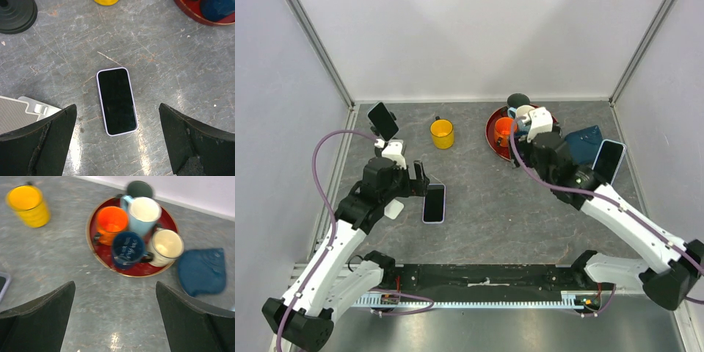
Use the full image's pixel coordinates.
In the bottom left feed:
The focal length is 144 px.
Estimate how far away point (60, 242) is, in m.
0.444
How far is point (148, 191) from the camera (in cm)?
43.7
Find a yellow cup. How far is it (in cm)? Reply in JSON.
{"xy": [27, 205], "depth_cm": 43.6}
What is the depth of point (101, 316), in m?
0.386
